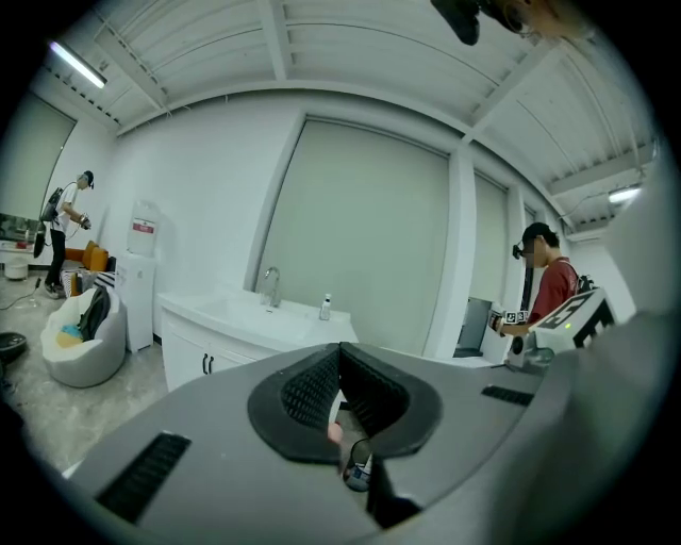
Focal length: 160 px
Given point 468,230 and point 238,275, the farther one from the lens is point 468,230.
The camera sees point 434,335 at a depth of 1.22 m.
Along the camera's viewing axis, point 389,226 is 1.27 m out.
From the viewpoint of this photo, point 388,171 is 1.29 m away.
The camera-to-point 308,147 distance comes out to 1.23 m.
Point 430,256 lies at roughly 1.31 m from the camera.
